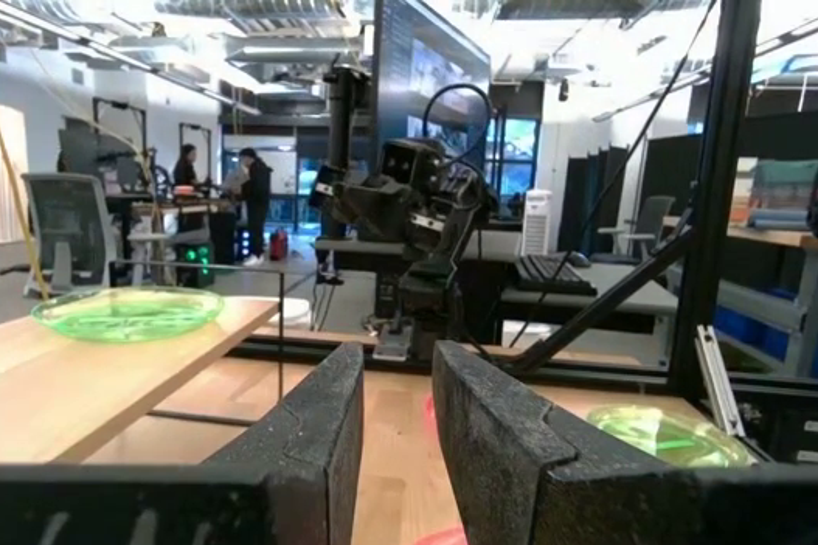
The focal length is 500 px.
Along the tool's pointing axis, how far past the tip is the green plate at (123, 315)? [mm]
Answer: 311 millimetres
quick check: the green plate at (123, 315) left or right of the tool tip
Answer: left
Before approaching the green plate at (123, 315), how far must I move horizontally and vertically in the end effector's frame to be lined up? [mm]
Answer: 218 millimetres to the left, 123 millimetres down
